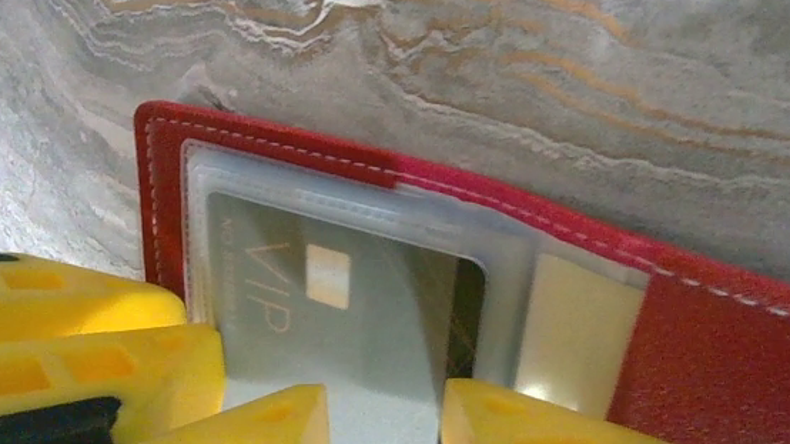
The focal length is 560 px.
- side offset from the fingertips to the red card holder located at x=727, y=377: right: 4.5 centimeters
